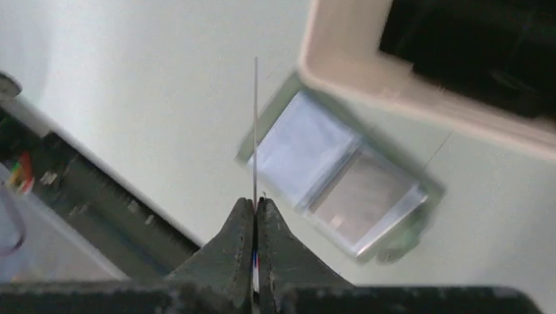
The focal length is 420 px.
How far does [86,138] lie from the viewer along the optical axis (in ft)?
1.617

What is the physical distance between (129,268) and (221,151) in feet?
0.801

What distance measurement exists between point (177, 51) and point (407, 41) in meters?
0.210

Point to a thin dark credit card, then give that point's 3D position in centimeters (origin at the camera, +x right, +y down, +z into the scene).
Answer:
(255, 132), at (-2.1, -2.2, 39.3)

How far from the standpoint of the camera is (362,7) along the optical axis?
1.041ft

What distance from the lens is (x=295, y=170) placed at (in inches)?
15.22

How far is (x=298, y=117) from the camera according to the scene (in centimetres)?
36.5

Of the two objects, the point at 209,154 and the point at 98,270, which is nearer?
the point at 209,154

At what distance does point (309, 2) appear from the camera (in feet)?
1.083

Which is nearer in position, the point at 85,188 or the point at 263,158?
the point at 263,158

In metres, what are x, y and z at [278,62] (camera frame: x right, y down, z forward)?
(0.000, -0.081, 0.360)

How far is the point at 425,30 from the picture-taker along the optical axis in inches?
11.56

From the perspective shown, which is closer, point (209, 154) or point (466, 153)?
point (466, 153)

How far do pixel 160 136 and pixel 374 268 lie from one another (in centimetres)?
25.4

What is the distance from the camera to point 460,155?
1.085 feet

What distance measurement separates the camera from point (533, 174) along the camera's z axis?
12.41 inches

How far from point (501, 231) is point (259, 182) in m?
0.210

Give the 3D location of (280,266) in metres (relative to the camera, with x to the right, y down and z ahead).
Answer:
(0.000, 0.022, 0.085)
